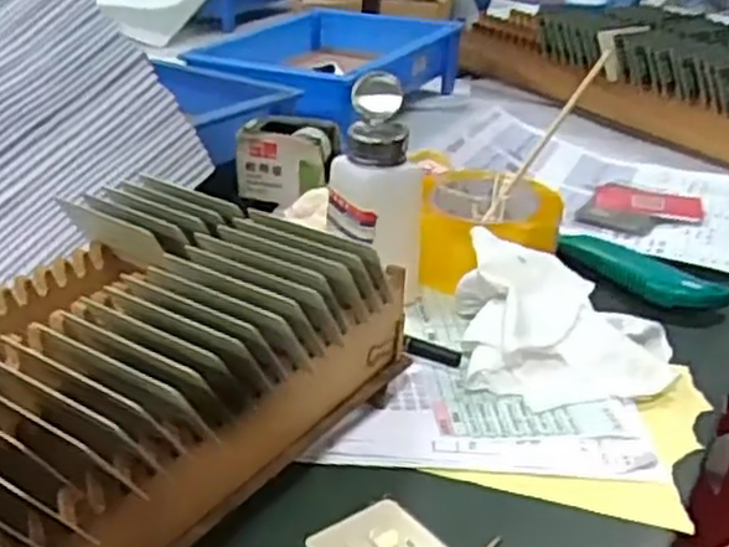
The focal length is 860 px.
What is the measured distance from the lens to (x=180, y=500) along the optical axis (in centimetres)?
37.8

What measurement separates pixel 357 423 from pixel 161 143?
26.7 cm

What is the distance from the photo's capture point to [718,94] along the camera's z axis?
0.870 m

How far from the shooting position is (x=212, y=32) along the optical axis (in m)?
1.291

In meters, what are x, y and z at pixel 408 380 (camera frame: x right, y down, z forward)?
(0.026, 0.065, 0.524)

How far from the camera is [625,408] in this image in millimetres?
506

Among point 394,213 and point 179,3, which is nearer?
point 394,213

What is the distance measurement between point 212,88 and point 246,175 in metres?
0.157

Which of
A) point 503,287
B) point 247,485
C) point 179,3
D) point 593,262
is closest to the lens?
point 247,485

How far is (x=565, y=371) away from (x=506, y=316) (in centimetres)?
4.7

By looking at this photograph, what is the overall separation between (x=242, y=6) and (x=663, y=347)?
1000mm

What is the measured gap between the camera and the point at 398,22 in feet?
3.241

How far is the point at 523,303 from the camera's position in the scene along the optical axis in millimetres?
556

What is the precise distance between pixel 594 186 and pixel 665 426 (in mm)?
341

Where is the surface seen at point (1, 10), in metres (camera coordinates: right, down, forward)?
(-0.246, -0.179, 0.560)

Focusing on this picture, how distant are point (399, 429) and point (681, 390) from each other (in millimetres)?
174

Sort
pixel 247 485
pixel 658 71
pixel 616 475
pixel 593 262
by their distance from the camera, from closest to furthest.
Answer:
1. pixel 247 485
2. pixel 616 475
3. pixel 593 262
4. pixel 658 71

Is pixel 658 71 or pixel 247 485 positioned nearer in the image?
pixel 247 485

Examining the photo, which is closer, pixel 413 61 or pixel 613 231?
pixel 613 231

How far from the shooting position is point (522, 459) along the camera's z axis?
1.529 feet

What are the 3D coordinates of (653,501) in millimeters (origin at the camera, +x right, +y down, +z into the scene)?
(144, 115, 447)

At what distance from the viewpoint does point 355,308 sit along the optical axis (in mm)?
452

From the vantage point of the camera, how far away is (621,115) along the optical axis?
0.902 meters
